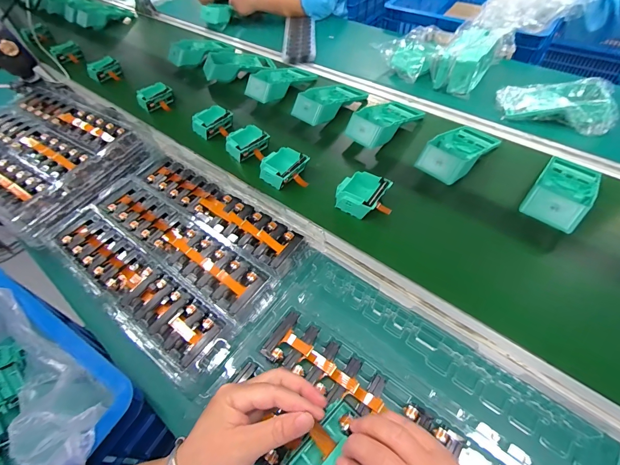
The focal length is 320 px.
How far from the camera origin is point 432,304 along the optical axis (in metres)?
0.45

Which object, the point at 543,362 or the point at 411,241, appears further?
the point at 411,241

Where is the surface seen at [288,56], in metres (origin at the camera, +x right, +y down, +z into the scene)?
(-0.059, -0.495, 0.901)

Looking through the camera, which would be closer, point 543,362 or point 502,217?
point 543,362

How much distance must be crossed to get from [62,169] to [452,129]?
0.75 meters

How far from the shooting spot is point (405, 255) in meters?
0.55

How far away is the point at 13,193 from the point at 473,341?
2.383 ft

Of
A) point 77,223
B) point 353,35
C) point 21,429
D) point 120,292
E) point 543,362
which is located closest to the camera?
point 21,429

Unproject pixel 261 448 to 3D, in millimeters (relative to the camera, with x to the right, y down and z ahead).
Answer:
(-38, 167, 248)

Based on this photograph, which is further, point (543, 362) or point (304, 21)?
point (304, 21)

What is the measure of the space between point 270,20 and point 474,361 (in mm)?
1258

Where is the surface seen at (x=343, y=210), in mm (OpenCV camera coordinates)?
(58, -39, 562)

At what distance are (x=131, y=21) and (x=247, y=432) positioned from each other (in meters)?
1.57

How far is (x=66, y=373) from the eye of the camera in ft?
1.45

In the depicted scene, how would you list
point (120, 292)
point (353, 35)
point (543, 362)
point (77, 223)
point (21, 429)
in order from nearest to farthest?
point (21, 429) → point (543, 362) → point (120, 292) → point (77, 223) → point (353, 35)

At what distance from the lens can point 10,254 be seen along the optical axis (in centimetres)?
145.0

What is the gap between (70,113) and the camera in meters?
0.66

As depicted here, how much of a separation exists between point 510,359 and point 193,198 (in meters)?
0.52

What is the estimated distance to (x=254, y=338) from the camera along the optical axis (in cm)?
42.0

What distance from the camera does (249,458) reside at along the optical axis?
246mm

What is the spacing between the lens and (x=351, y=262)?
0.49 meters

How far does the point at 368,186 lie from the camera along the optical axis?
55.5cm

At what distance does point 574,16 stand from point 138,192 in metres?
1.25
